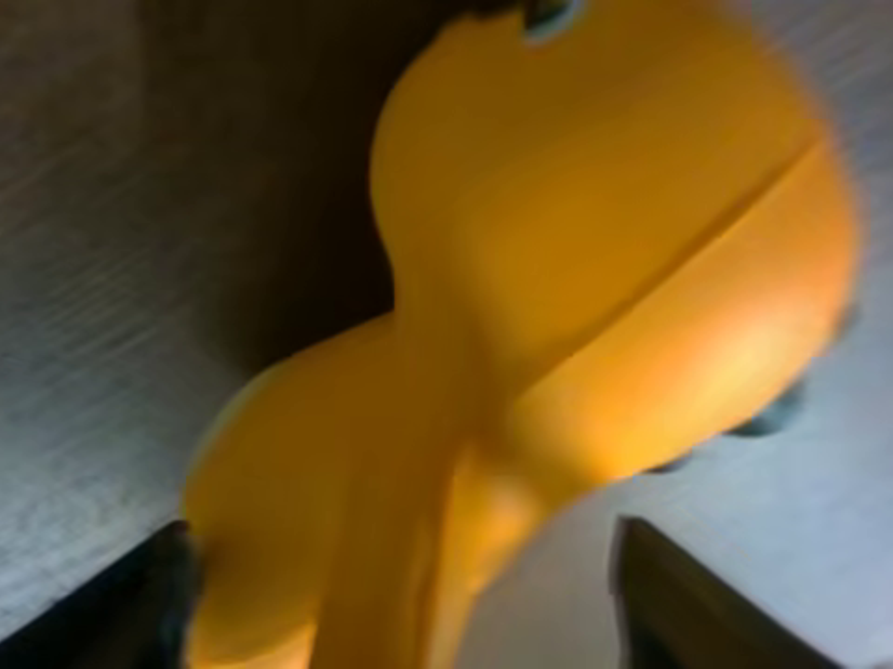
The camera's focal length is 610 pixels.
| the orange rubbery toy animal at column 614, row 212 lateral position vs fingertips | Right by 1 inch. |
